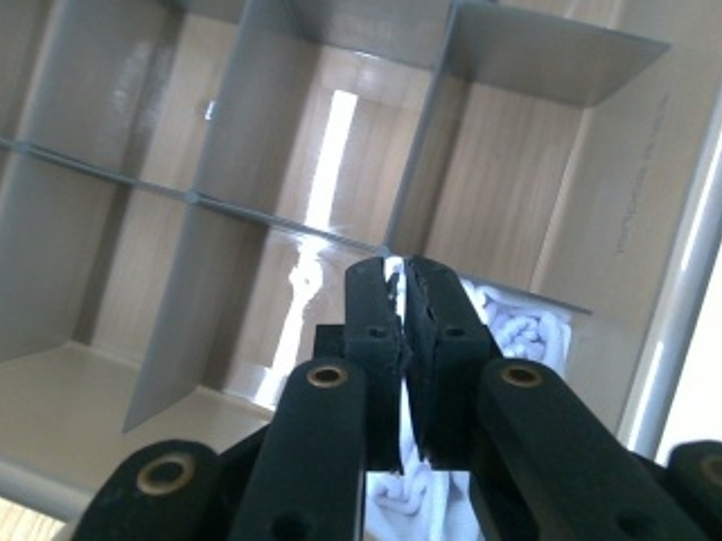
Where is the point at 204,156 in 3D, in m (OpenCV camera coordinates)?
(-0.046, -0.033, 0.142)

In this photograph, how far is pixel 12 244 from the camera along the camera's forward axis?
0.509ft

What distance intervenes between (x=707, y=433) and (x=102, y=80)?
24.8cm

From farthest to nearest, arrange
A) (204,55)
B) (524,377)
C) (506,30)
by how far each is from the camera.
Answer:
1. (204,55)
2. (506,30)
3. (524,377)

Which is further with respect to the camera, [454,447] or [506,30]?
[506,30]

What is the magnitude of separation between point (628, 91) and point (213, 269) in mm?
145

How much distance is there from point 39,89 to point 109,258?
70 millimetres

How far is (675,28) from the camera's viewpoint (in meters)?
0.130

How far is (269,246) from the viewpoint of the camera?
0.189 meters

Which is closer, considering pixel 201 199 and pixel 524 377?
pixel 524 377

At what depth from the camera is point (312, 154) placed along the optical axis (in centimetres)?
18.8

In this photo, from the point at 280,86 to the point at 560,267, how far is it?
11.8cm

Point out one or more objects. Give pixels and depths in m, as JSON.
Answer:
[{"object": "box wall", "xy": [709, 226], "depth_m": 0.101}, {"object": "cloth", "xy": [529, 327], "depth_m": 0.135}]

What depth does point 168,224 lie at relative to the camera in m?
0.194

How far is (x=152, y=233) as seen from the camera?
0.194 metres

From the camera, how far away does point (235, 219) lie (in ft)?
0.586

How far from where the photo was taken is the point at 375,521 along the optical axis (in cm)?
13.4

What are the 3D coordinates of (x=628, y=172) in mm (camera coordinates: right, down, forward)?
(73, -27, 135)
